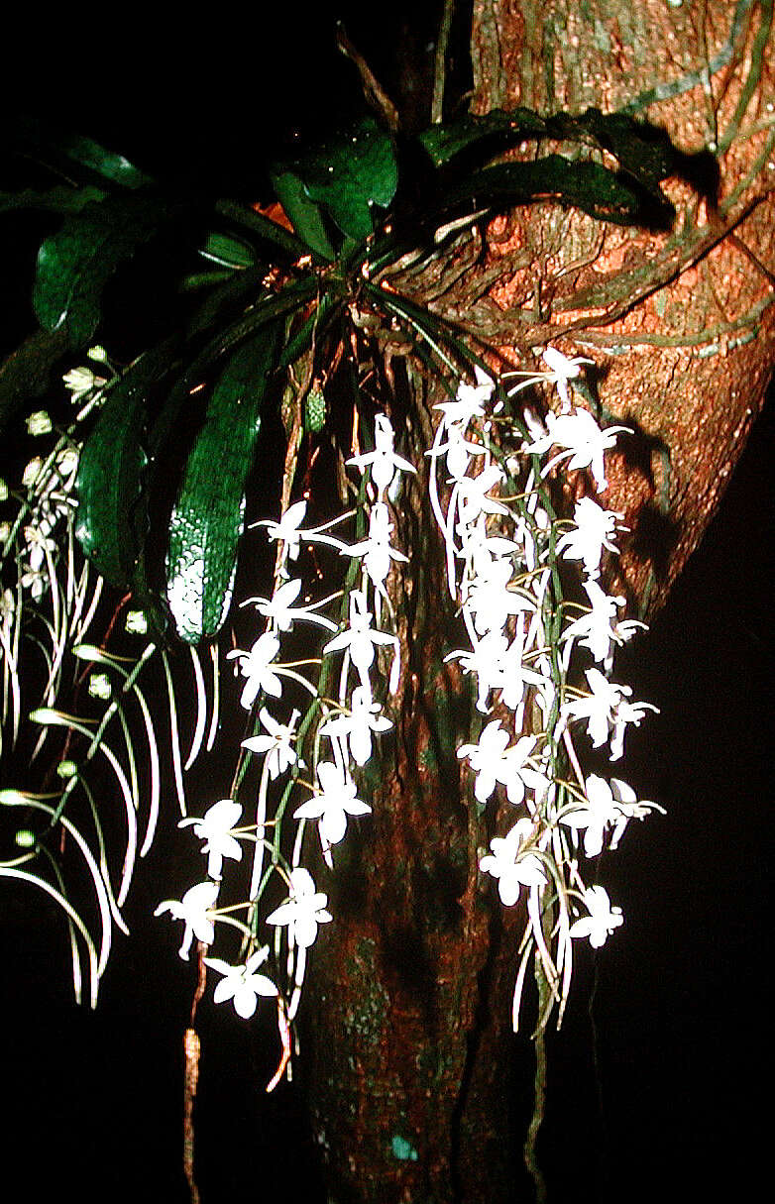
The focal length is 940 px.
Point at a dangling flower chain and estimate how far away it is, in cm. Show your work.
Location: (538, 661)
Edge pixels: (548, 348), (562, 1008)
Apparent size = √((562 − 548)² + (1008 − 348)²) = 660 px
Actual size ≈ 29.3 cm
Distance from the camera = focal length × actual size / apparent size = 940 × 29.3 / 660 = 41.7 cm
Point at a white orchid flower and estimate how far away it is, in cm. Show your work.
Location: (578, 443)
Edge pixels: (528, 443), (611, 447)
Apparent size = √((611 − 528)² + (447 − 443)²) = 83 px
Actual size ≈ 3.5 cm
Distance from the camera = focal length × actual size / apparent size = 940 × 3.5 / 83 = 39.6 cm
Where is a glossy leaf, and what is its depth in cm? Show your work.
Location: (218, 492)
Edge pixels: (184, 639), (262, 329)
Apparent size = √((262 − 184)² + (639 − 329)²) = 320 px
Actual size ≈ 13.4 cm
Distance from the camera = focal length × actual size / apparent size = 940 × 13.4 / 320 = 39.4 cm
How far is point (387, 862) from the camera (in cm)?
51.8
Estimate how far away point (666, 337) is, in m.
0.46
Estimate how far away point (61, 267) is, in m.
0.40
